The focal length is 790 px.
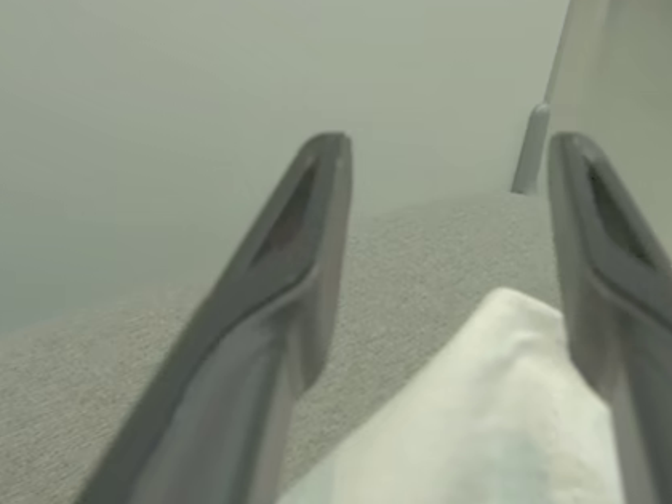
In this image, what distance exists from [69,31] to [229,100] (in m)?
0.18

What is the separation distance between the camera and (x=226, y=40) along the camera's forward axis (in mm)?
744

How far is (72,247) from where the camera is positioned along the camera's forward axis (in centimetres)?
76.3

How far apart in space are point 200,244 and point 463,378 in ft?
1.75

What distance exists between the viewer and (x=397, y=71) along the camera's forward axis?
91.2 centimetres

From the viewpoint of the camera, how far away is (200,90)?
29.73 inches

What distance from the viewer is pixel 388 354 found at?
404 millimetres

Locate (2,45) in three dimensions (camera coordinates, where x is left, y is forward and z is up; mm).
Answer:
(260, 620, 162)

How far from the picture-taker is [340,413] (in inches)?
14.20

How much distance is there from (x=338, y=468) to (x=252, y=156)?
1.791 ft

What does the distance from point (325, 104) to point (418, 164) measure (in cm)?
20.4

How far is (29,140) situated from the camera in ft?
2.23

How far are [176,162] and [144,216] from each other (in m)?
0.06

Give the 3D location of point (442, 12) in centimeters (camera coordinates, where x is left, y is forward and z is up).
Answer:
(-12.9, 90.8, 29.0)

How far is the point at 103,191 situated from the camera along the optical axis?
748 millimetres

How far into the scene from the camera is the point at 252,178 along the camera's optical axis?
0.85m

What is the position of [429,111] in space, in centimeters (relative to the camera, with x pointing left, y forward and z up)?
(-12.1, 98.2, 18.0)
